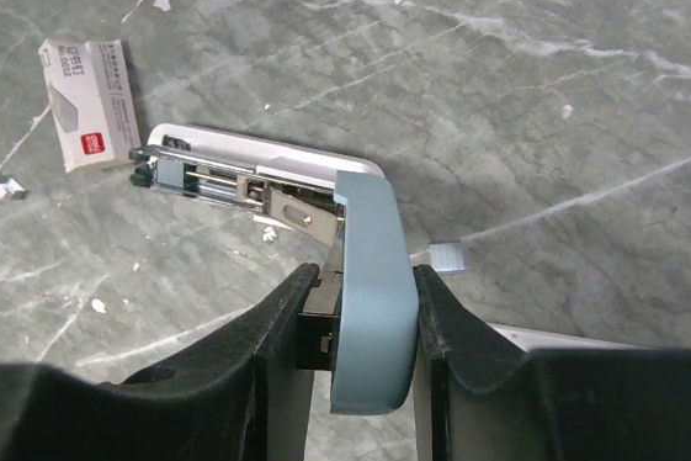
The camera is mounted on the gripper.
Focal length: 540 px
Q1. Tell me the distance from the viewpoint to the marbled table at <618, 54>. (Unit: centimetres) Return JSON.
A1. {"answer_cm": 19.8}

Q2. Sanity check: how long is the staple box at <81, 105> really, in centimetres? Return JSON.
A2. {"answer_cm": 5.3}

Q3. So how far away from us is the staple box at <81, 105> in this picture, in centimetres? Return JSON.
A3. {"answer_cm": 22.2}

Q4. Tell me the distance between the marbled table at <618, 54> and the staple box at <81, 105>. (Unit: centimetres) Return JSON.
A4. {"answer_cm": 21.5}

